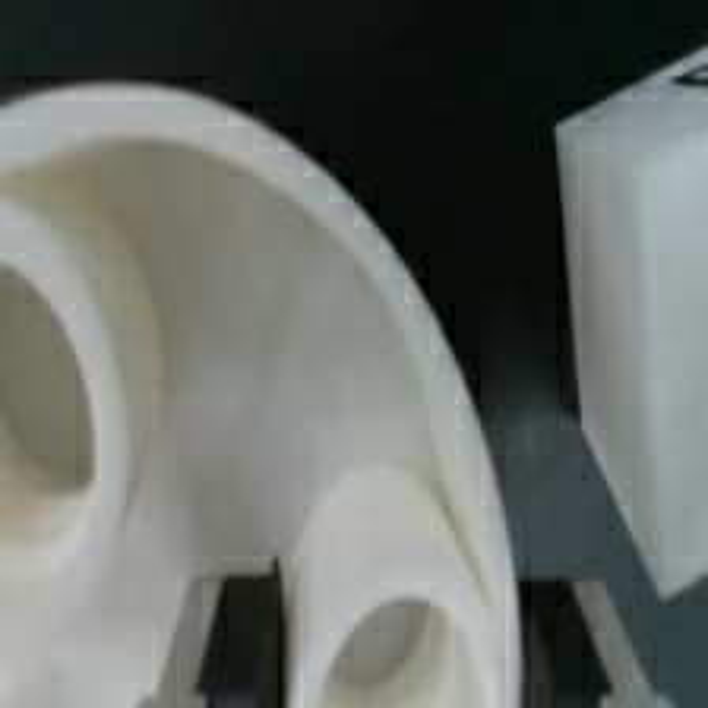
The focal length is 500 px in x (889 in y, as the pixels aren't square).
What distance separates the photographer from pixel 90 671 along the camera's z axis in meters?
0.085

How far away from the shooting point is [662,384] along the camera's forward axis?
0.220ft

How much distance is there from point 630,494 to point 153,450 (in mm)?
76

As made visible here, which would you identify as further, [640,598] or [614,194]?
[640,598]

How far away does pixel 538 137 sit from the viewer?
9.4 centimetres

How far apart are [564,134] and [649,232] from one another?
0.030 m

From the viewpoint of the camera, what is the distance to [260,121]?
0.284 ft

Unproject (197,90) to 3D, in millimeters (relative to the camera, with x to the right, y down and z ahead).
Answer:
(-27, -25, 84)

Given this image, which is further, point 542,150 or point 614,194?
point 542,150

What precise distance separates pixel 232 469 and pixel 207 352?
0.040ft

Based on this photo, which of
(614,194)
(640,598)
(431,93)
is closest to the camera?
(614,194)

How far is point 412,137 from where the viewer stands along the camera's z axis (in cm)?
9.0

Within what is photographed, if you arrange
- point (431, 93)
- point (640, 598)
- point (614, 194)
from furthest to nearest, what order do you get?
1. point (640, 598)
2. point (431, 93)
3. point (614, 194)

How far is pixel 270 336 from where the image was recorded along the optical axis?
0.081 metres

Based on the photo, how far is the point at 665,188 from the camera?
0.208 ft

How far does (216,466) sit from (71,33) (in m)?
0.046

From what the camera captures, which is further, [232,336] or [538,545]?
[538,545]

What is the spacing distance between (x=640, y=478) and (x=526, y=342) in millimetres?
30

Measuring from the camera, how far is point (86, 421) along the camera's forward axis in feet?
0.262

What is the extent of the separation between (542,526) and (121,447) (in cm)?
8.1

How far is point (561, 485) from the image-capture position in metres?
0.105

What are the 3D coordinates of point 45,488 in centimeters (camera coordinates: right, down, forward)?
(-5.0, 1.2, 7.9)

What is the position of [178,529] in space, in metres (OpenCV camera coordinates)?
(-0.031, 0.017, 0.085)
